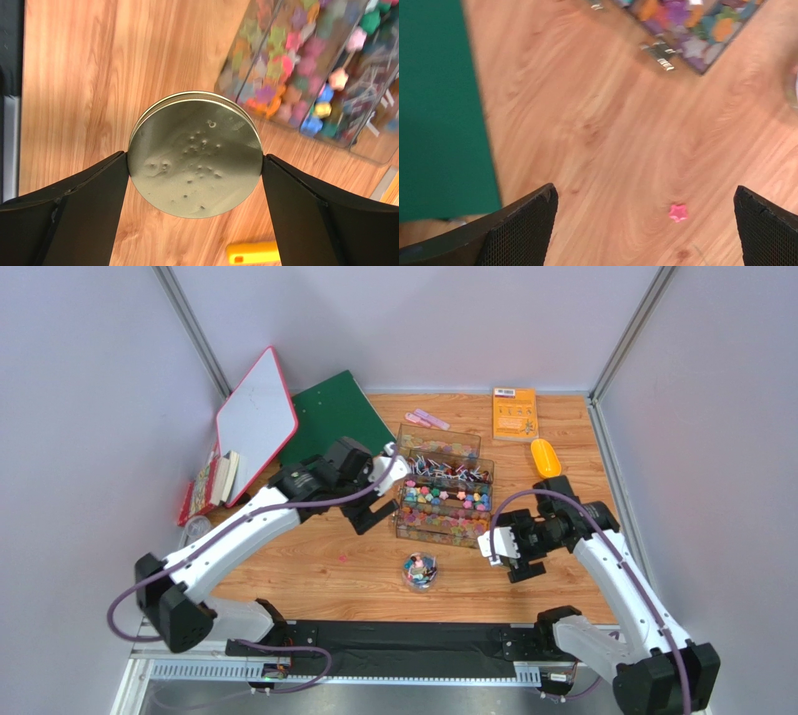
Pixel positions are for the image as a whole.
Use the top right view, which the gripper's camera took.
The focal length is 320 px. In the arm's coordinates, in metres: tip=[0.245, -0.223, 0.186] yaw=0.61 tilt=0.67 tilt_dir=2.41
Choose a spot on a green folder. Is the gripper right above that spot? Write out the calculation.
Green folder: at (404, 96)
Spot straight below the gripper: (678, 130)
Gap right in the image ≈ -0.298 m
Gap up in the image ≈ 0.030 m
Image right, in the arm's axes = (cos(yaw), sin(yaw)) = (cos(0.61), sin(0.61)) = (0.820, 0.573)
Image up, in the arm's axes = (-sin(yaw), cos(yaw)) = (-0.573, 0.820)
Move = gap right · image right + gap up · image up = -0.298 · (0.820, 0.573) + 0.030 · (-0.573, 0.820) = (-0.262, -0.146) m
Goal = tip + move = (0.245, -0.223) + (-0.262, -0.146) = (-0.017, -0.369) m
Length of the move = √((-0.262)² + (-0.146)²) = 0.300 m
Lined up (within 0.02 m)? 0.300 ≥ 0.02, so no
